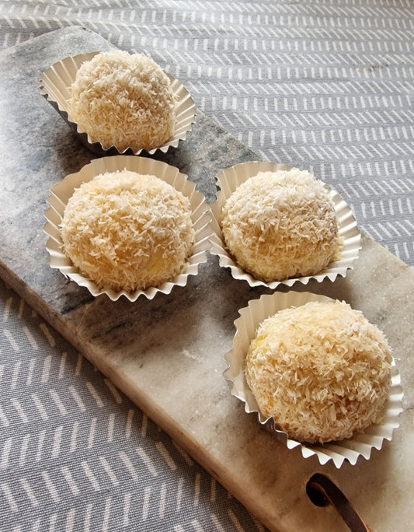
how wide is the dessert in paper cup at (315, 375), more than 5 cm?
yes
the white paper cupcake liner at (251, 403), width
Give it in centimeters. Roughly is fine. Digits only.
7
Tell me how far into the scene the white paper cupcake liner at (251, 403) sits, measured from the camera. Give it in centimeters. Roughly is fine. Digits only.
30
